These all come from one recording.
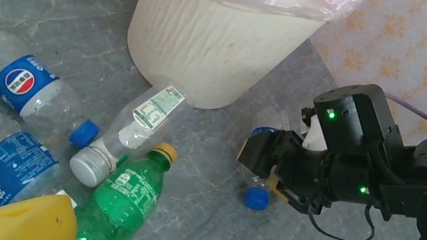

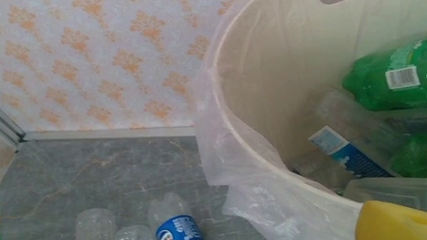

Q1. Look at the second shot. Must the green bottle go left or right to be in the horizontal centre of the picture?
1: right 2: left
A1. 2: left

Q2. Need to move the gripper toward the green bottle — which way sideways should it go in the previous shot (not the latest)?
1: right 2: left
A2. 2: left

